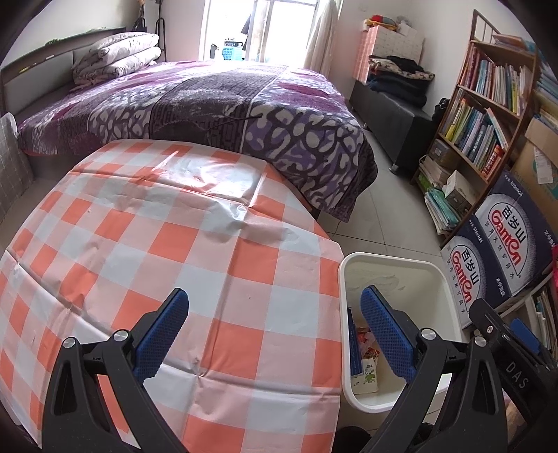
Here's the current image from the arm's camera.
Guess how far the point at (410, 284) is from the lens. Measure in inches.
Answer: 13.5 inches
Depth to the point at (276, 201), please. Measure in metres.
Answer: 0.366 metres
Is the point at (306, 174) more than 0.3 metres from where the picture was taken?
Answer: yes
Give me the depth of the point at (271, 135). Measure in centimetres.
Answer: 44.8 centimetres
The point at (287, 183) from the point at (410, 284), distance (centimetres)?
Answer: 35.8 centimetres
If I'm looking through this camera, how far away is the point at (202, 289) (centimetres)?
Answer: 23.1 centimetres
